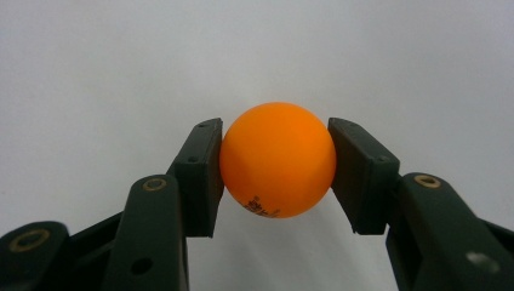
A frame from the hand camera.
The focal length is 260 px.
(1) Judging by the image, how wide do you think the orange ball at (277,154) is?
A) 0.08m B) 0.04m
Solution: B
